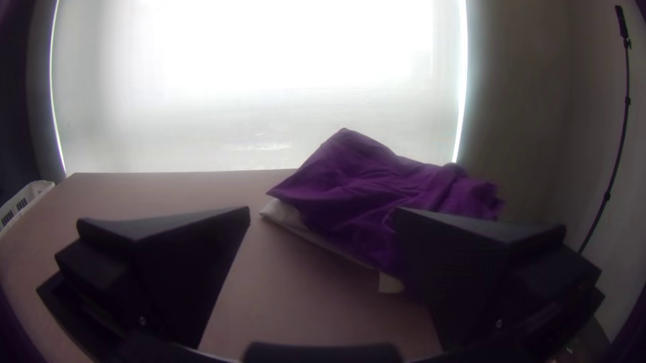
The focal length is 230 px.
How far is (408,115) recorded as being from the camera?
0.707m

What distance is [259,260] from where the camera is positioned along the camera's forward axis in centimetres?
29.1

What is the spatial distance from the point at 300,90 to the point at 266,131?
16.0 centimetres

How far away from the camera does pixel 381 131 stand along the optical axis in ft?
2.348

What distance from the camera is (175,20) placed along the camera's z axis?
532mm

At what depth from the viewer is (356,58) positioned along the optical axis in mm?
637

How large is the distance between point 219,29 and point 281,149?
42.3cm

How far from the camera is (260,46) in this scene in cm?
60.0

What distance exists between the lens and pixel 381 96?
2.231ft

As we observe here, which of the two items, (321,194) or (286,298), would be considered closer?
(286,298)

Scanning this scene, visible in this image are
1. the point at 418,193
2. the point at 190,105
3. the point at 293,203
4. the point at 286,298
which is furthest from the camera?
the point at 190,105

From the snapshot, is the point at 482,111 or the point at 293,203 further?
the point at 482,111

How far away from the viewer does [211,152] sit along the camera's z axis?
0.683 meters

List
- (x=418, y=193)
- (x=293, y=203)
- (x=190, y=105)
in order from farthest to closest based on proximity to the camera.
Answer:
1. (x=190, y=105)
2. (x=293, y=203)
3. (x=418, y=193)

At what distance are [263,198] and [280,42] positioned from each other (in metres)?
0.438

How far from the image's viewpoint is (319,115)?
2.241 feet

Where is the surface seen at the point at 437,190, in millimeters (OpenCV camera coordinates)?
(140, 45, 259)

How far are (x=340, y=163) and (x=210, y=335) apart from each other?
0.302 m

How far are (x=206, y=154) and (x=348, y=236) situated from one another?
23.50 inches

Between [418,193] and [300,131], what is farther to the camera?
[300,131]

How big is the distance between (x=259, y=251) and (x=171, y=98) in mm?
593

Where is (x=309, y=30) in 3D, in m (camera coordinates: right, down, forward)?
(-0.042, -0.357, 0.599)

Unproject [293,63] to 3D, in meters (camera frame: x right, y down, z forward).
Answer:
(-0.088, -0.261, 0.627)
